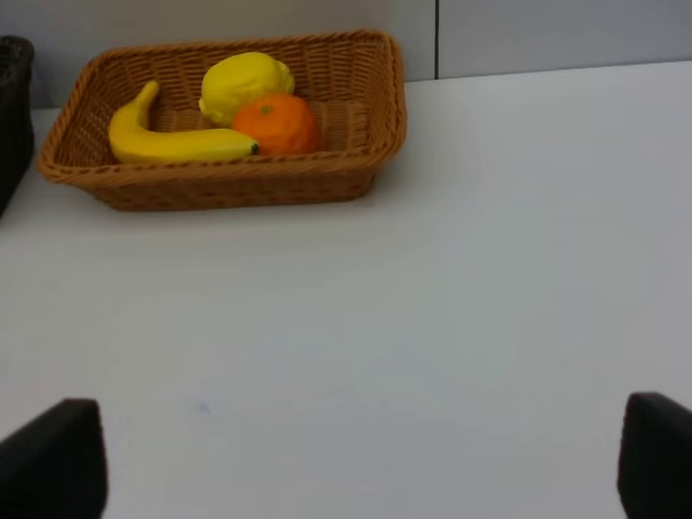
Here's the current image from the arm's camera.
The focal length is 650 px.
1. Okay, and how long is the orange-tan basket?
I make the orange-tan basket about 11.8 inches.
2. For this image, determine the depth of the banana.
It's 21.3 inches away.
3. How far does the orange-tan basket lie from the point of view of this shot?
The camera is 21.1 inches from the orange-tan basket.
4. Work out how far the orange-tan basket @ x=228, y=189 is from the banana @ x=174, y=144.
Somewhere around 2.3 inches.
